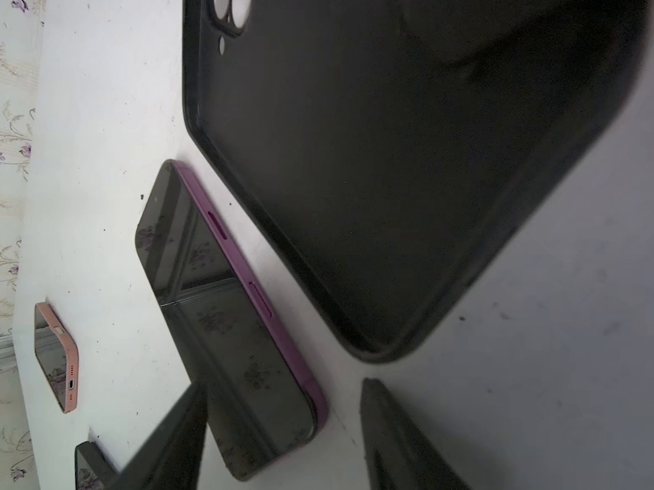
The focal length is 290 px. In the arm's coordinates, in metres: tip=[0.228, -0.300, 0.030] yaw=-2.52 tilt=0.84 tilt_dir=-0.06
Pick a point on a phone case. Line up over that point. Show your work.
Phone case: pixel (304, 378)
Spot straight below the gripper: (321, 373)
Gap right in the image ≈ -0.005 m
Gap up in the image ≈ -0.002 m
Image right, in the arm's axes = (cos(yaw), sin(yaw)) = (cos(-2.52), sin(-2.52)) = (-0.813, -0.582)
Image up, in the arm's axes = (-sin(yaw), cos(yaw)) = (0.582, -0.813)
Move = gap right * image right + gap up * image up = -0.005 * (-0.813, -0.582) + (-0.002) * (0.582, -0.813) = (0.003, 0.005) m
Target = tip + move = (0.228, -0.300) + (0.003, 0.005) = (0.231, -0.295) m
Length of the move = sqrt(0.003^2 + 0.005^2) = 0.006 m
Already lined up (within 0.02 m)? 0.006 < 0.02, so yes
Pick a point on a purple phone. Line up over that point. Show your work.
Purple phone: pixel (239, 353)
Spot straight below the gripper: (321, 373)
Gap right in the image ≈ -0.041 m
Gap up in the image ≈ -0.001 m
Image right, in the arm's axes = (cos(yaw), sin(yaw)) = (cos(-2.52), sin(-2.52)) = (-0.813, -0.582)
Image up, in the arm's axes = (-sin(yaw), cos(yaw)) = (0.582, -0.813)
Move = gap right * image right + gap up * image up = -0.041 * (-0.813, -0.582) + (-0.001) * (0.582, -0.813) = (0.033, 0.025) m
Target = tip + move = (0.228, -0.300) + (0.033, 0.025) = (0.261, -0.275) m
Length of the move = sqrt(0.033^2 + 0.025^2) = 0.041 m
Already lined up (within 0.02 m)? 0.041 >= 0.02, so no
